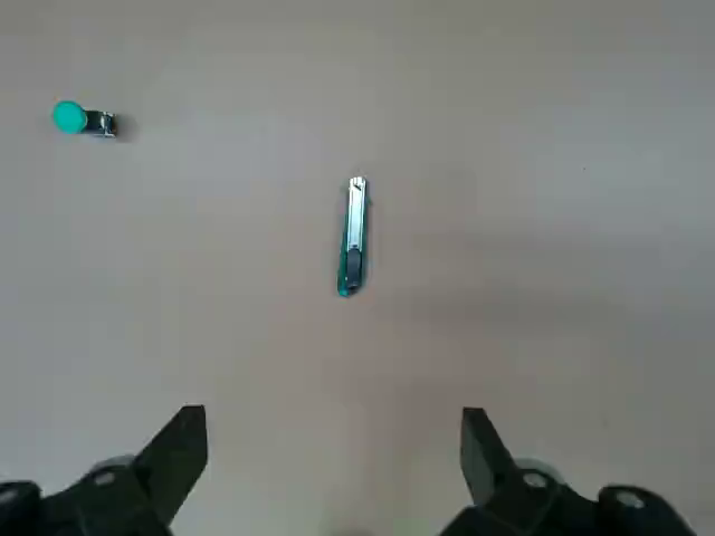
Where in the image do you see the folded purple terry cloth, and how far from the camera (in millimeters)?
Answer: Not in this picture
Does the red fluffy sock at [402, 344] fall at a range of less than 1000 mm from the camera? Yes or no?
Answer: Not visible
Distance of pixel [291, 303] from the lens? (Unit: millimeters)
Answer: 648
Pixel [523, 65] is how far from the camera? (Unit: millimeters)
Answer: 583
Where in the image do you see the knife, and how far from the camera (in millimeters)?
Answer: [351, 236], 619 mm
